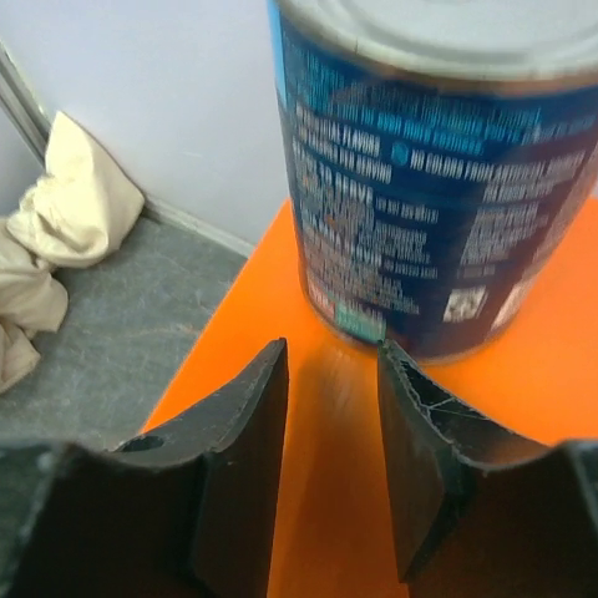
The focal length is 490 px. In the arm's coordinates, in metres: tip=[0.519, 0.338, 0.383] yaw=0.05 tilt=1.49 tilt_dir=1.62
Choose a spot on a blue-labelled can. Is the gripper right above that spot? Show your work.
Blue-labelled can: pixel (452, 127)
Where the gripper would land: (332, 379)
Offset right in the picture ≈ 0.021 m
Offset up in the picture ≈ -0.001 m
Picture right, in the arm's axes = (cos(yaw), sin(yaw)) = (cos(0.05), sin(0.05)) = (0.999, 0.050)
Picture up, in the arm's axes = (-sin(yaw), cos(yaw)) = (-0.050, 0.999)
Move = offset right · picture right + offset up · picture up = 0.021 · (0.999, 0.050) + (-0.001) · (-0.050, 0.999) = (0.021, 0.000) m
Target = tip + move = (0.519, 0.338) + (0.021, 0.000) = (0.540, 0.338) m
Length of the move = √(0.021² + 0.000²) = 0.021 m
Lined up (within 0.02 m)? 0.021 ≥ 0.02, so no
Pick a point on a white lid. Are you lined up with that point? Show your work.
White lid: pixel (450, 37)
Where the gripper would land: (332, 379)
Offset right in the picture ≈ 0.021 m
Offset up in the picture ≈ 0.011 m
Picture right, in the arm's axes = (cos(yaw), sin(yaw)) = (cos(0.05), sin(0.05)) = (0.999, 0.050)
Picture up, in the arm's axes = (-sin(yaw), cos(yaw)) = (-0.050, 0.999)
Move = offset right · picture right + offset up · picture up = 0.021 · (0.999, 0.050) + 0.011 · (-0.050, 0.999) = (0.020, 0.012) m
Target = tip + move = (0.519, 0.338) + (0.020, 0.012) = (0.539, 0.350) m
Length of the move = √(0.020² + 0.012²) = 0.023 m
Lined up (within 0.02 m)? 0.023 ≥ 0.02, so no
